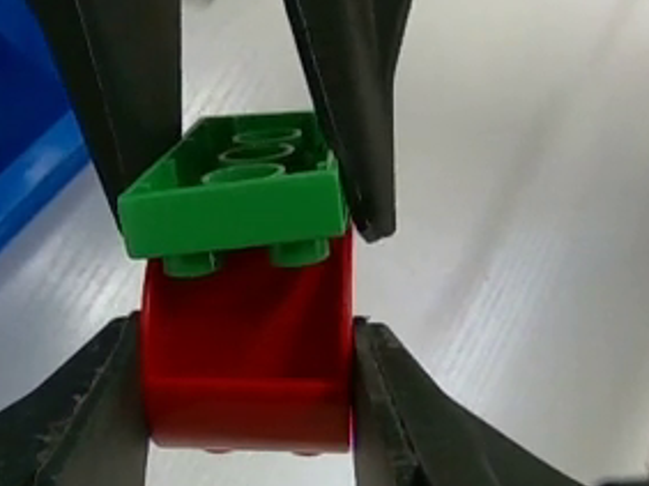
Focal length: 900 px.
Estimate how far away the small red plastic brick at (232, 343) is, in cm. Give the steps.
Physical size ≈ 3.2 cm
Edge pixels: (141, 343), (350, 343)
Apparent size = 350 − 141 = 209 px
Distance from the camera = focal length × physical size ÷ apparent size = 900 × 3.2 ÷ 209 = 13.8 cm
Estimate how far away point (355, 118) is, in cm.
13.3
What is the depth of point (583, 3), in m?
0.524
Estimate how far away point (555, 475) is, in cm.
8.3
